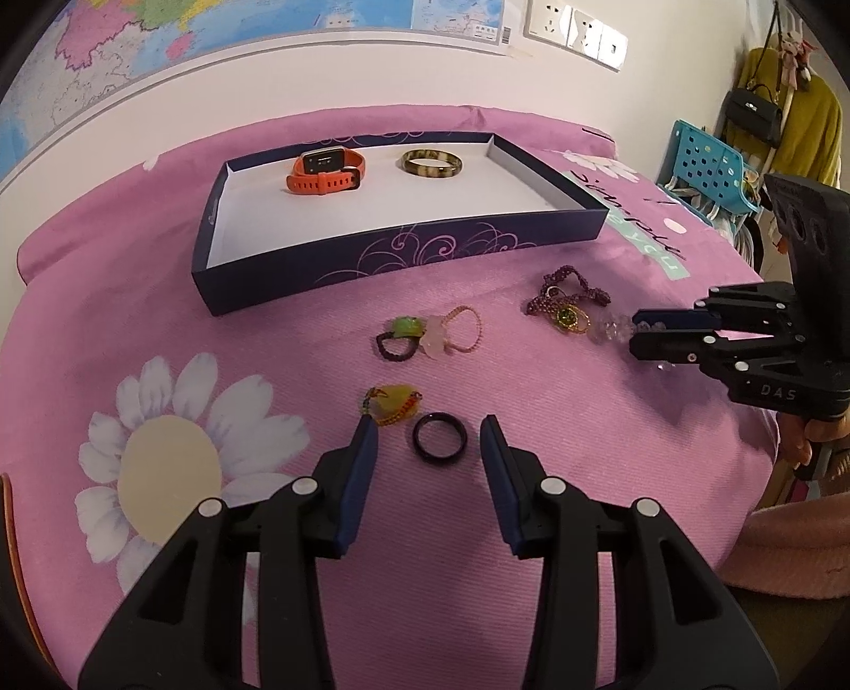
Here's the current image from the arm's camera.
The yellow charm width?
1.6 centimetres.
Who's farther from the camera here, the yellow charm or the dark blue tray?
The dark blue tray.
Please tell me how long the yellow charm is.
2.5 centimetres.
